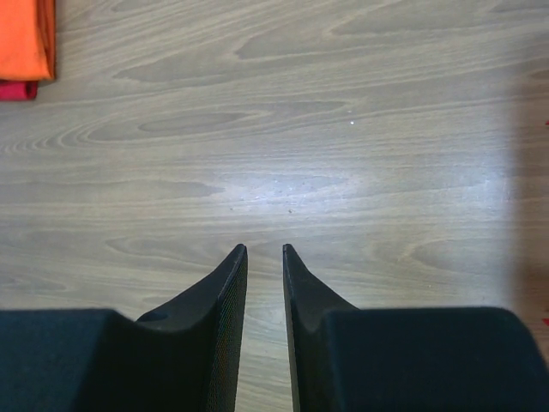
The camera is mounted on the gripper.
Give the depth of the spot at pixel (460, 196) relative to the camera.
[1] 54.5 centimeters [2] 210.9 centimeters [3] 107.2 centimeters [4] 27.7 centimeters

[4]

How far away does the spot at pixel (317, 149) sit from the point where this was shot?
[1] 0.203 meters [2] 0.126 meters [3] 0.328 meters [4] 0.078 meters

[3]

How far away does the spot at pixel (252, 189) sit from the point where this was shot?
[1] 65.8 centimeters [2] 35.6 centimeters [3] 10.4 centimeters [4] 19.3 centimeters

[2]

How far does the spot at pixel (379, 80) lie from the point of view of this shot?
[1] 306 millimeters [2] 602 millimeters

[1]

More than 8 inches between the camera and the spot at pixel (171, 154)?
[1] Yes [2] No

[1]

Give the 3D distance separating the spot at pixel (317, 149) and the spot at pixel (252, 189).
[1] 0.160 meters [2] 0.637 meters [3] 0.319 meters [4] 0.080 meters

[4]

